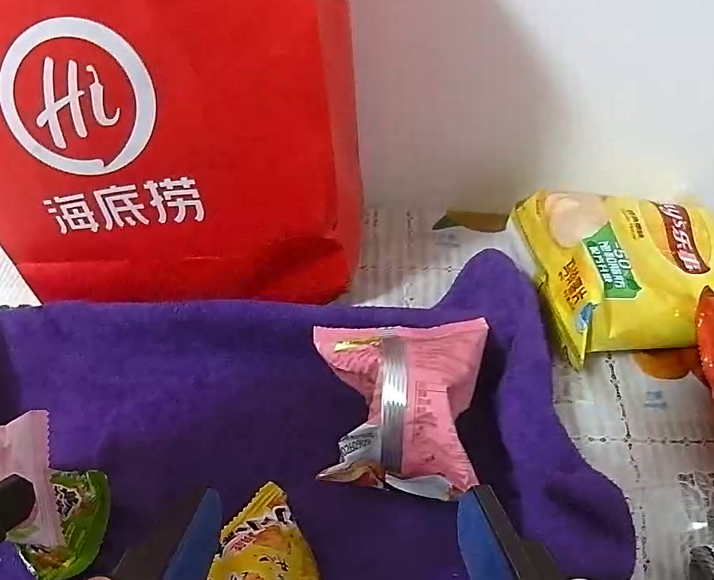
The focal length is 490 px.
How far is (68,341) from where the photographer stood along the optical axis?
0.256 metres

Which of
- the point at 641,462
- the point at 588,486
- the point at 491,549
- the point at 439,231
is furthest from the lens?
the point at 439,231

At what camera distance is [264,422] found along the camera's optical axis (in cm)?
23.4

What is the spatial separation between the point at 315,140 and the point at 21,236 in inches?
7.57

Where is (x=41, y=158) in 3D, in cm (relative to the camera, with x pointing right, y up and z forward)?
(-15.6, 7.3, 20.4)

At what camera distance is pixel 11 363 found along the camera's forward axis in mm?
251

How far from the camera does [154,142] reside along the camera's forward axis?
0.201 m

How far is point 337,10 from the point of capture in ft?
0.686

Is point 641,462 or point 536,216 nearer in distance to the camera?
point 641,462

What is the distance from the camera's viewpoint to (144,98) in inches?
7.25

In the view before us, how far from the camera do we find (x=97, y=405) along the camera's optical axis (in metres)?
0.244

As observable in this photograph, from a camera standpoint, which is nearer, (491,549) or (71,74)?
(491,549)

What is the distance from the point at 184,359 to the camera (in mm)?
255

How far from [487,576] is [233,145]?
189mm

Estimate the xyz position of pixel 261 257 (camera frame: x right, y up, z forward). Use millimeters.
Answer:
(-49, 17, 253)

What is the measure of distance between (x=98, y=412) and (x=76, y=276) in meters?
0.089

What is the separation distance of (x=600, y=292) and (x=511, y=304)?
1.93 inches

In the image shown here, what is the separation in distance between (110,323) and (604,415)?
0.280 meters

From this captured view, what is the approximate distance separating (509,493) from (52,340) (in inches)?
10.49

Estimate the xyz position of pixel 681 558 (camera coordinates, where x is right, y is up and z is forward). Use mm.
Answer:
(162, -122, 173)

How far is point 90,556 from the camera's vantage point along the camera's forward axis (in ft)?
0.585

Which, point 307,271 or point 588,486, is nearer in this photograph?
point 588,486

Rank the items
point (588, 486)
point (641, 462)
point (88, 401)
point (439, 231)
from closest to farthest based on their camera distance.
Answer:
point (588, 486) < point (641, 462) < point (88, 401) < point (439, 231)
